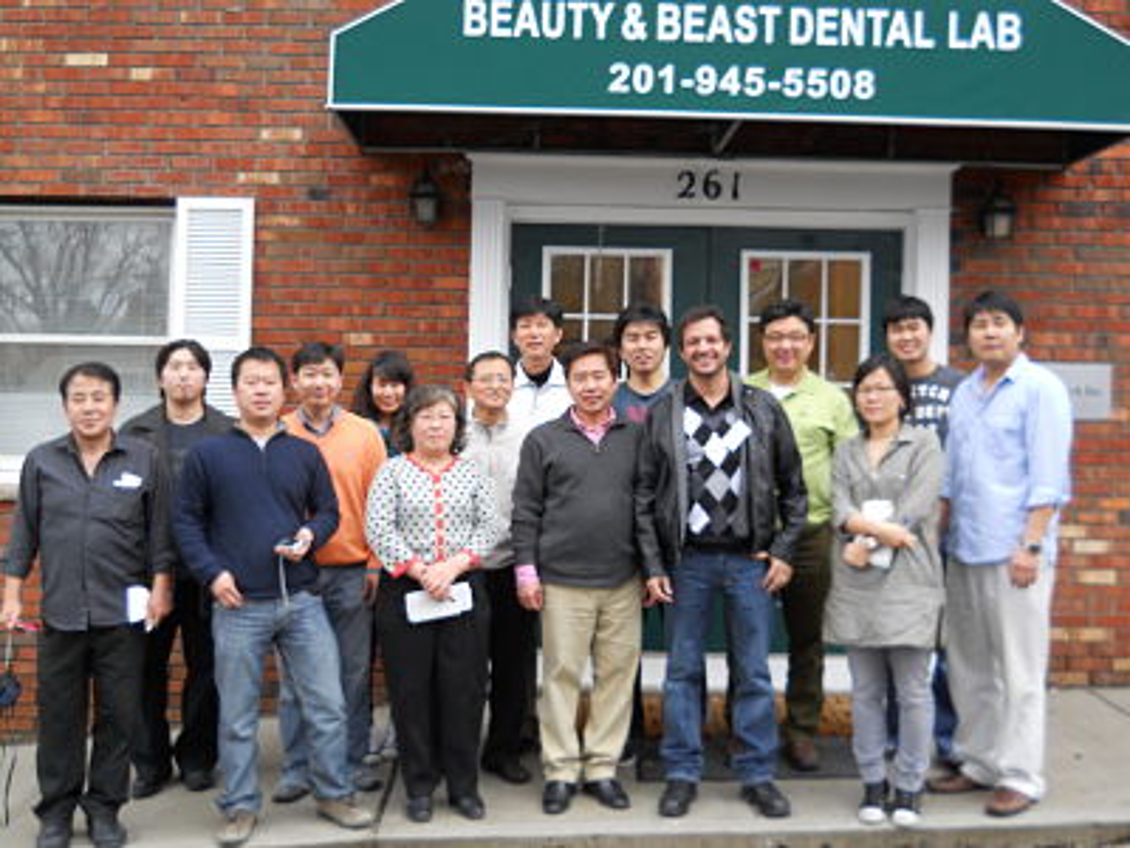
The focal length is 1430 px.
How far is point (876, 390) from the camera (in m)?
4.80
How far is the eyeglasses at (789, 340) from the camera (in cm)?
538.0
